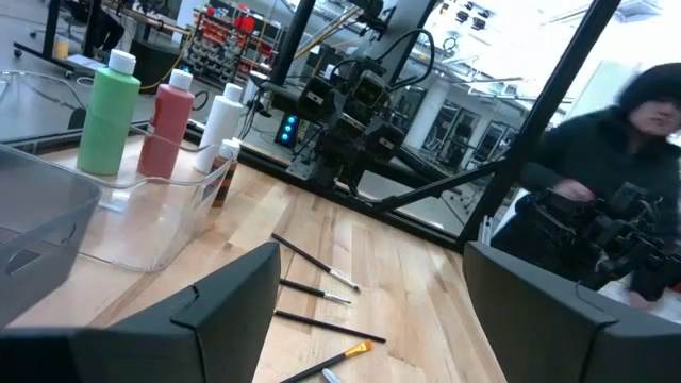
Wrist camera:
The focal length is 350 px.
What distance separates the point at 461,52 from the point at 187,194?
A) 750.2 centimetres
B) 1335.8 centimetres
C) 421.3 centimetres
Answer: C
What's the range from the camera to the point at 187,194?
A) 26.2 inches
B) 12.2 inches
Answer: B
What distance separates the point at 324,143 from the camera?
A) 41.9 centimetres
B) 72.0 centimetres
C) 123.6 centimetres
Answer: B
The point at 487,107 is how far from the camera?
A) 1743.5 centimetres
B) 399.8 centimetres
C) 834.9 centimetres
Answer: B
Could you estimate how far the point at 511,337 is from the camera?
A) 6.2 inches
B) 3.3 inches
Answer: B
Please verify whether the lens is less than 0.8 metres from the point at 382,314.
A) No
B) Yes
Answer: B
